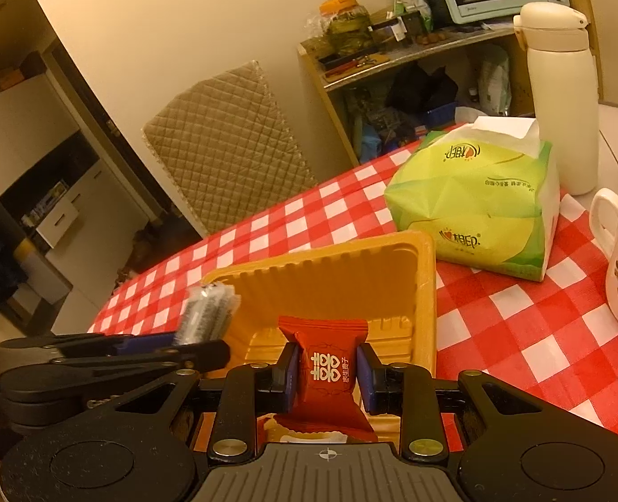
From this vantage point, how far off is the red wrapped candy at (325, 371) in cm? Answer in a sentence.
Measured from the camera, the red wrapped candy at (325, 371) is 11.2 cm away.
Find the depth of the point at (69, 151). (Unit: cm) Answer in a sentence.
Looking through the camera, the point at (69, 151) is about 230.3 cm away.
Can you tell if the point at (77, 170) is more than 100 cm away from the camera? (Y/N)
Y.
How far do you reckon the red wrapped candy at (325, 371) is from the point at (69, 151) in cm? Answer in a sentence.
The direct distance between the red wrapped candy at (325, 371) and the point at (69, 151) works out to 320.3 cm.
